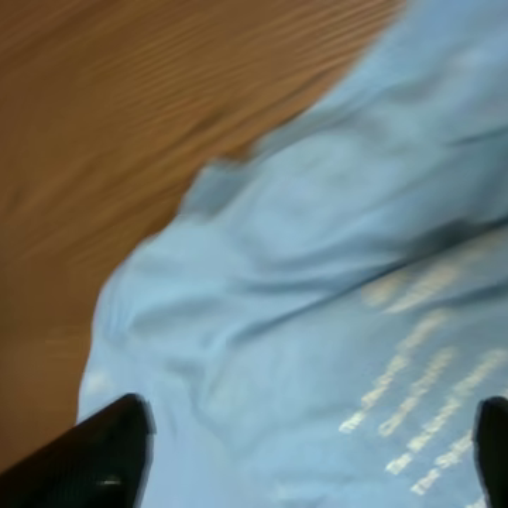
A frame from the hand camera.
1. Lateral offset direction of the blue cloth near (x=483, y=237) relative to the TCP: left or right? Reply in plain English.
Compared with the jaws, the blue cloth near (x=483, y=237) is off to the right.
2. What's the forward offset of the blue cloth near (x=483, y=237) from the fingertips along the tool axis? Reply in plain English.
The fingertips would draw level with the blue cloth near (x=483, y=237) after a forward move of 15.4 cm.
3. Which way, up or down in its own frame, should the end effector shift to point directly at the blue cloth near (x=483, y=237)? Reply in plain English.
For pointing at the blue cloth near (x=483, y=237), the required vertical shift in the end effector's frame is down.
